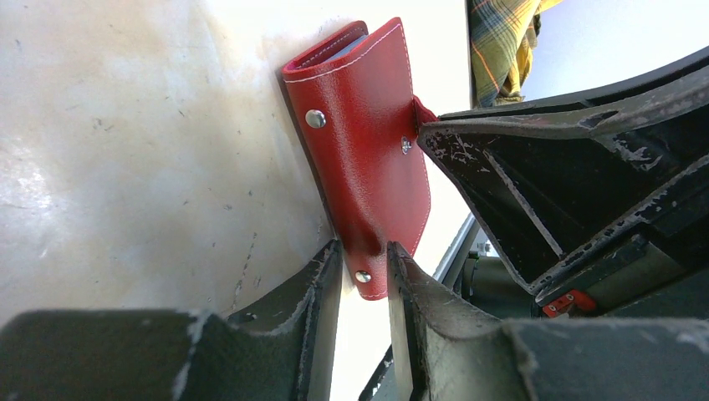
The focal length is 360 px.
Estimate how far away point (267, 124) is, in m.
0.12
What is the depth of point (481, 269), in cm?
33.1
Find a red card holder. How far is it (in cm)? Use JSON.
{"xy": [350, 92], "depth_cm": 12.2}
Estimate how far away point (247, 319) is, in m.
0.07
